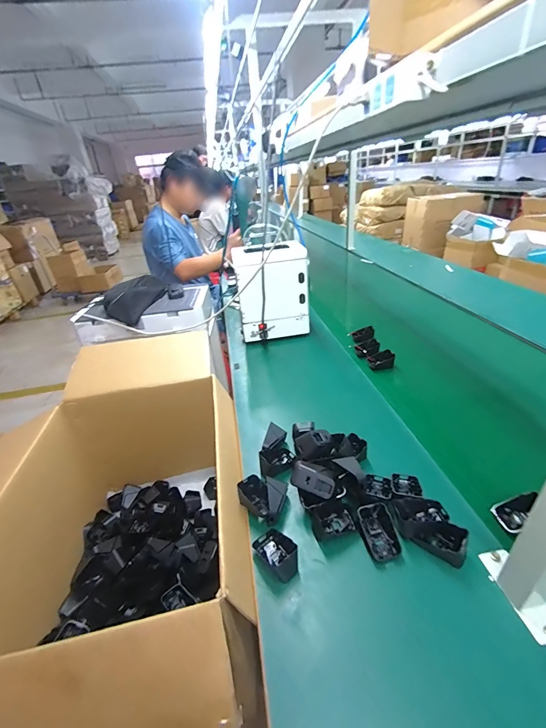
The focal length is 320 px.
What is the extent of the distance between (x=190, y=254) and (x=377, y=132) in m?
1.267

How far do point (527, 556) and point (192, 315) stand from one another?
0.968 metres

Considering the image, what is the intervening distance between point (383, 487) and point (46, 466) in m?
0.653

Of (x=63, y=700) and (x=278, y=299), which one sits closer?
(x=63, y=700)

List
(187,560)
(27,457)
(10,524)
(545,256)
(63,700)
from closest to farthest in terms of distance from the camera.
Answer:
1. (63,700)
2. (10,524)
3. (27,457)
4. (187,560)
5. (545,256)

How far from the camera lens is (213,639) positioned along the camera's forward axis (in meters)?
0.354

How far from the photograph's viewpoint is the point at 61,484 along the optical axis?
690 millimetres

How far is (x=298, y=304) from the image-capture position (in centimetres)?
105.3

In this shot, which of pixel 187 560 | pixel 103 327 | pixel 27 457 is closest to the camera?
pixel 27 457

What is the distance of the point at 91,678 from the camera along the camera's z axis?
13.08 inches

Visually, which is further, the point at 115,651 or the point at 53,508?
the point at 53,508

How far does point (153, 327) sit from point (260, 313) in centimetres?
34.7

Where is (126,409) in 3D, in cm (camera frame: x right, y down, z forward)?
(-37.9, 11.9, 83.7)

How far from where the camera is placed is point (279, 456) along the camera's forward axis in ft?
2.073

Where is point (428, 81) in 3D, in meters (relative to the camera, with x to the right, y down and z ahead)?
(0.216, -0.393, 0.450)

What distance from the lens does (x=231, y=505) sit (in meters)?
0.521

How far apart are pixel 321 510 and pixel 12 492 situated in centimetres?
50.6

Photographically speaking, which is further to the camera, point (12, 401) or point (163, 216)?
point (12, 401)

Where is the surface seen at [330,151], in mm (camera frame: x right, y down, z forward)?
(379, -1408, 2141)

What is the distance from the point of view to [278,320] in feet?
3.502

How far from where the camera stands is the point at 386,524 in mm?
480

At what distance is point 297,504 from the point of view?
547 mm

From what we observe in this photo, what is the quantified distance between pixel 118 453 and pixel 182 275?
99.4cm
